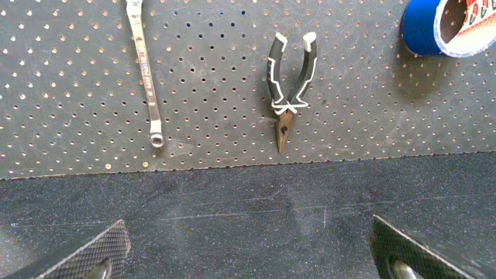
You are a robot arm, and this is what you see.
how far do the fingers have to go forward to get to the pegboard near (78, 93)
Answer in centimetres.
About 22.1 centimetres along the axis.
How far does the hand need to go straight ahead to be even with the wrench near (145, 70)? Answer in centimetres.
22.4 centimetres or so.
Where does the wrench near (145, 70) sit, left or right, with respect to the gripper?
Left, no doubt.
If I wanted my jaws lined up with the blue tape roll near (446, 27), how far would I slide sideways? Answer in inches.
Probably 9.4 inches right.
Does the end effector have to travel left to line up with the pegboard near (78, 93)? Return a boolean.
true
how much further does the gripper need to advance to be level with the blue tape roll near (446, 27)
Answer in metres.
Approximately 0.291 metres.
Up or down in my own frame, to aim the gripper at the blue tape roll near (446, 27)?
Move up.
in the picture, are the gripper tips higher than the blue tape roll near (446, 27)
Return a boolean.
False.
